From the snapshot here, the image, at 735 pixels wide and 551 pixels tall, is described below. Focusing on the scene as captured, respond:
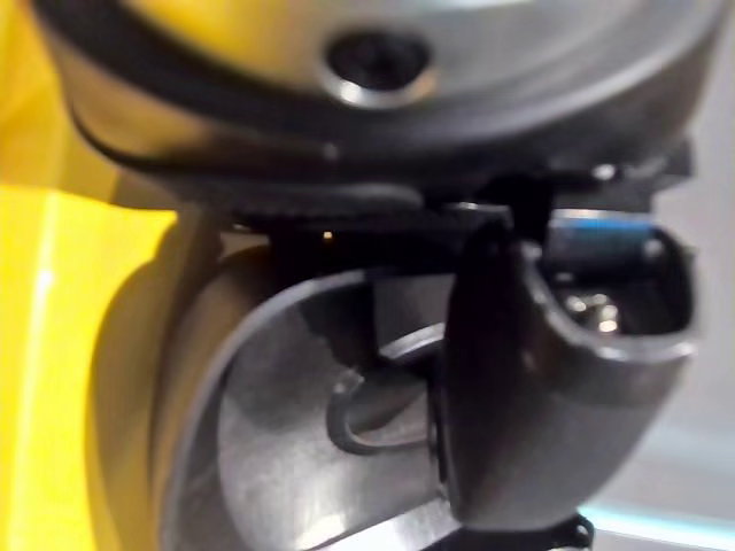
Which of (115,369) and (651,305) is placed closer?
(651,305)

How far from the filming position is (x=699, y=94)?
0.203ft

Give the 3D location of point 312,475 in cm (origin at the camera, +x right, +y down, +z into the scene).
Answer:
(-2.2, 5.7, 10.8)

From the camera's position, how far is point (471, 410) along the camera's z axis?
66 millimetres

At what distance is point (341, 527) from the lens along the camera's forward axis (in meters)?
0.12

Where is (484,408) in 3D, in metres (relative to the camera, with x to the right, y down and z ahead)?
(0.018, 0.021, 0.063)

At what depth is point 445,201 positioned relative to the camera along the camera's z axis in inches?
2.50

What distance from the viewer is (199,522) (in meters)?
0.09

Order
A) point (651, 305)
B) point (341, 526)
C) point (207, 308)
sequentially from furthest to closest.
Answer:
point (341, 526), point (207, 308), point (651, 305)

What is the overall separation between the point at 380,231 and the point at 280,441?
0.220 ft

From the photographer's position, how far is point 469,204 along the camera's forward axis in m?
0.07

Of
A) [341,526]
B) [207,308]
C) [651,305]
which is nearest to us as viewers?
[651,305]

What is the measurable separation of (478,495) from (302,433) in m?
0.05

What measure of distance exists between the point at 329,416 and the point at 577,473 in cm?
6.5

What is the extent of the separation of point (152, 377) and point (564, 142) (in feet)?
0.30

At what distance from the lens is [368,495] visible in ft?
0.39

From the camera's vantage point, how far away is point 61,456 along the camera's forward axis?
0.234 feet

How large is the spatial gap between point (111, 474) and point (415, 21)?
4.19 inches

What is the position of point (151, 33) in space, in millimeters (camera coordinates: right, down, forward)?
(-28, -32, 42)

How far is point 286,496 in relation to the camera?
0.10 meters

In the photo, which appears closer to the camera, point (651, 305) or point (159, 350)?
point (651, 305)

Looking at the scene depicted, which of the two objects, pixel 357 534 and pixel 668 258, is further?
pixel 357 534

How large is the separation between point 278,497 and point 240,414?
0.03m
